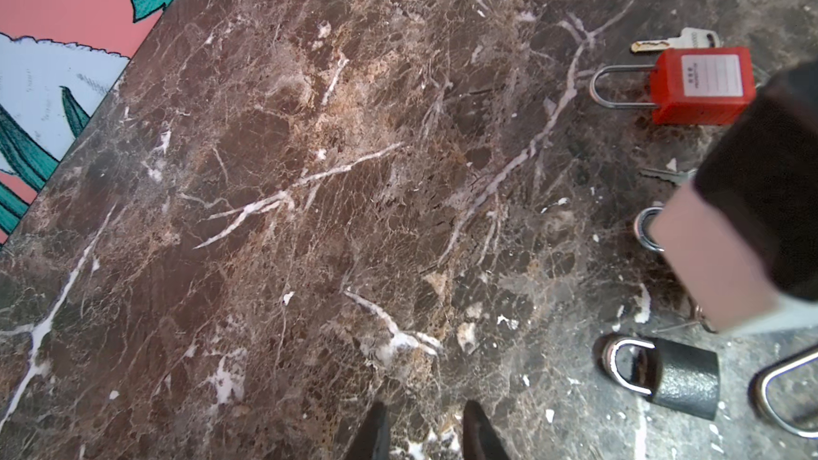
If the picture were flipped upside down, would the dark padlock at <678, 369> be above the red padlock at <701, 81>?
yes
Which way, left or right, is the correct direction to pan the camera to centre the red padlock at <701, 81>?
right
Suppose a toy car drives from the key at <694, 38> straight to the photo's left side. Does it have to cross the middle of the photo?
yes
